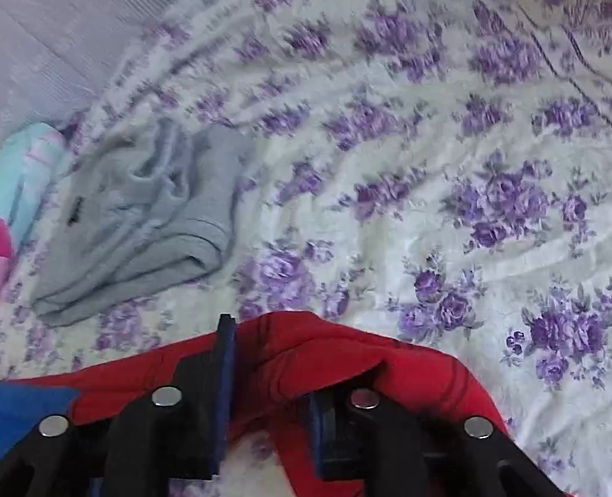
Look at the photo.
Which is the closer of the two, the point at (x=177, y=472) or the point at (x=533, y=155)? Reply in plain English. -> Looking at the point at (x=177, y=472) and the point at (x=533, y=155), what sits nearer the lens is the point at (x=177, y=472).
Between the point at (x=533, y=155) and the point at (x=390, y=231), how far is it? Use inches. Reply in plain English. -> The Euclidean distance from the point at (x=390, y=231) to the point at (x=533, y=155) measures 4.6in.
Checking: how far is the point at (x=386, y=445) from the point at (x=177, y=472)? Use inches. Reply in plain English. -> The segment joining the point at (x=386, y=445) and the point at (x=177, y=472) has a length of 1.7in.
Estimate the camera's range to the point at (x=486, y=363). Use inches. Reply in plain English. -> The estimated depth of the point at (x=486, y=363) from the camera is 6.5in.
